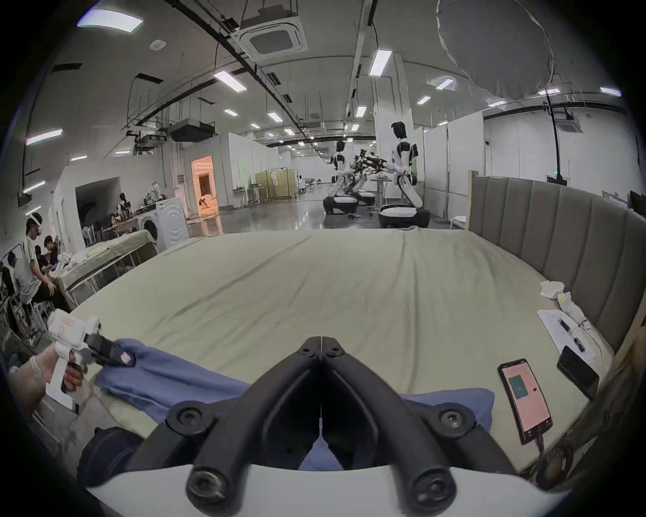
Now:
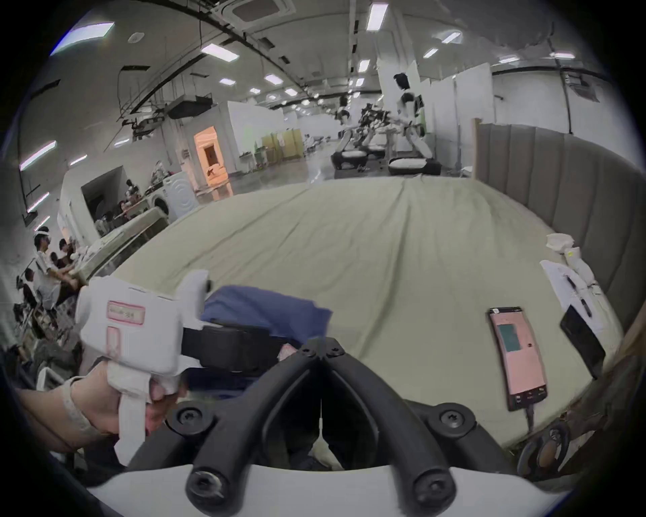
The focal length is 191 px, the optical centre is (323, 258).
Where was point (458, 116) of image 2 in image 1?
[448, 164]
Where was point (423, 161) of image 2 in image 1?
[413, 209]
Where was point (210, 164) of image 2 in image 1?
[203, 193]
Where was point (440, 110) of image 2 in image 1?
[430, 158]
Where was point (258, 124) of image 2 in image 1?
[254, 159]
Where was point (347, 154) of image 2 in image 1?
[338, 199]
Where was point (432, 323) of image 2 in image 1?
[454, 387]
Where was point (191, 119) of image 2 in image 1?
[191, 145]
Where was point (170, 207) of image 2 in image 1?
[159, 232]
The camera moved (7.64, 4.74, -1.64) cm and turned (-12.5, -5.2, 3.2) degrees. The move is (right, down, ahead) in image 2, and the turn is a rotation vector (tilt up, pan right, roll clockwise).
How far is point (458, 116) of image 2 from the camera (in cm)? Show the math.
Same point in image 1: (448, 164)
Lens distortion: too large to triangulate
Depth by eye ~ 194.0 cm
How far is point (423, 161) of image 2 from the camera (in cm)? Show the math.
Same point in image 1: (413, 209)
Lens distortion: too large to triangulate
Depth by eye ~ 199.6 cm
